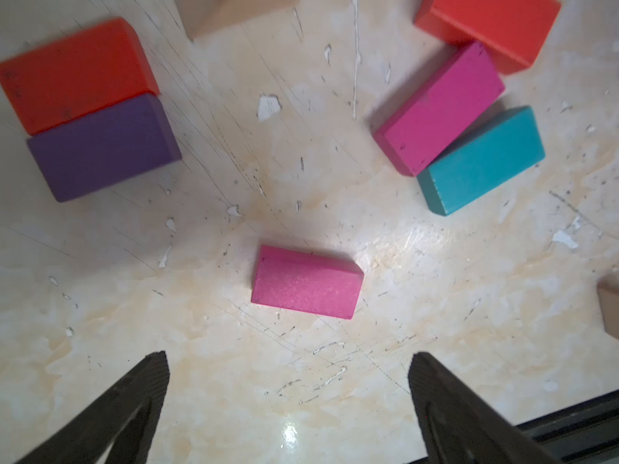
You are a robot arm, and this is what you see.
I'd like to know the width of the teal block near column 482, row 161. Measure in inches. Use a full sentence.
The true width of the teal block near column 482, row 161 is 1.3 in.
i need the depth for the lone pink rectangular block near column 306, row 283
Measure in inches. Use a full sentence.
In camera coordinates, the lone pink rectangular block near column 306, row 283 has a depth of 5.7 in.
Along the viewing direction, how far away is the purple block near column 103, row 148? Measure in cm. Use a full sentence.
From the lens, the purple block near column 103, row 148 is about 12.1 cm away.
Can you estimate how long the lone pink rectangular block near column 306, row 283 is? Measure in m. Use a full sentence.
The longest visible dimension of the lone pink rectangular block near column 306, row 283 is 0.062 m.
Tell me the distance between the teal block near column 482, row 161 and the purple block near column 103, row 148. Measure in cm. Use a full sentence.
The teal block near column 482, row 161 and the purple block near column 103, row 148 are 19.1 cm apart.
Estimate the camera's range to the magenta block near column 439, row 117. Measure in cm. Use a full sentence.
In camera coordinates, the magenta block near column 439, row 117 has a depth of 13.2 cm.
